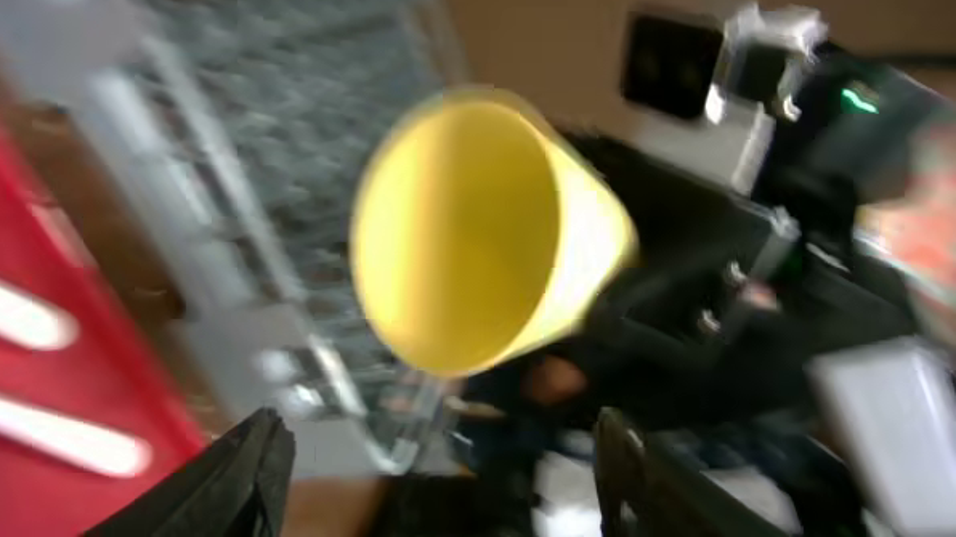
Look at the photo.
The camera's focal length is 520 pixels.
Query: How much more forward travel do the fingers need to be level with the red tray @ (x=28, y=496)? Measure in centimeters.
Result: About 10.7 cm
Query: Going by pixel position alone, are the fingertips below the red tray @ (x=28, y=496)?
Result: No
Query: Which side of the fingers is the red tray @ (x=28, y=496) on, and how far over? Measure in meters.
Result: Left 0.209 m
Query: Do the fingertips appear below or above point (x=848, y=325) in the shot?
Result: Below
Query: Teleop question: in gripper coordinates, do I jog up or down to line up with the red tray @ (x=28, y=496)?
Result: Down
